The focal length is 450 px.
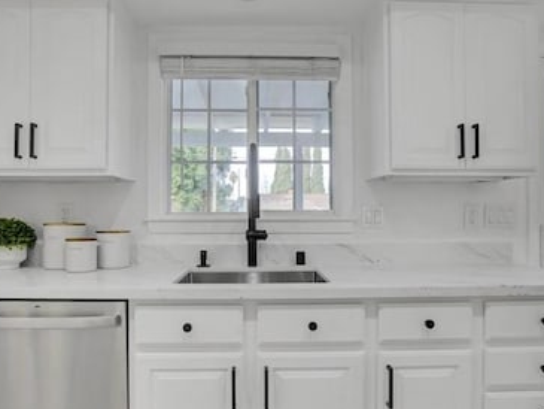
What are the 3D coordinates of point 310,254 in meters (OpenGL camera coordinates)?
(0.20, -0.26, -2.34)

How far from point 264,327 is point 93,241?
952mm

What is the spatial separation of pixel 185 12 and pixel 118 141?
72 centimetres

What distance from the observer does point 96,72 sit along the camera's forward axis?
78.7 inches

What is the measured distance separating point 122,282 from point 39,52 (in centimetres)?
110

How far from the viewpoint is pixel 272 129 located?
249cm

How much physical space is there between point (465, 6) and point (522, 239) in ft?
4.05

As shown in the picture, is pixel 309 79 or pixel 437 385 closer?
pixel 437 385

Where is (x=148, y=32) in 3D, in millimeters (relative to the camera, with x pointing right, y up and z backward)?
(-646, 894, -2363)

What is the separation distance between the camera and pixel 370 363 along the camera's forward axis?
1.67 m

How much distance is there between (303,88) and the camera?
2.50 m

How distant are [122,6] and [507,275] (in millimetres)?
2094

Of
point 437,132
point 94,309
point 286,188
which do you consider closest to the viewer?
point 94,309

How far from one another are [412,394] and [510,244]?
116cm

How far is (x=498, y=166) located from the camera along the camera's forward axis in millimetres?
2066

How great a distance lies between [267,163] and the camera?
2486mm

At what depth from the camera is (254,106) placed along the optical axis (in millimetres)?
2454

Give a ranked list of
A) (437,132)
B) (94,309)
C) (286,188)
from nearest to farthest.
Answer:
(94,309) → (437,132) → (286,188)

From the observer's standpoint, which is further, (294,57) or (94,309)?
(294,57)

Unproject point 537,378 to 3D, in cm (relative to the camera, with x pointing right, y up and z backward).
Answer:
(101, -66, -170)

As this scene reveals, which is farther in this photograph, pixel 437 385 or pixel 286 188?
pixel 286 188

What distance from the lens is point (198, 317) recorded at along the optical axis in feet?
5.33

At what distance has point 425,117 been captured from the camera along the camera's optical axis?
6.71ft
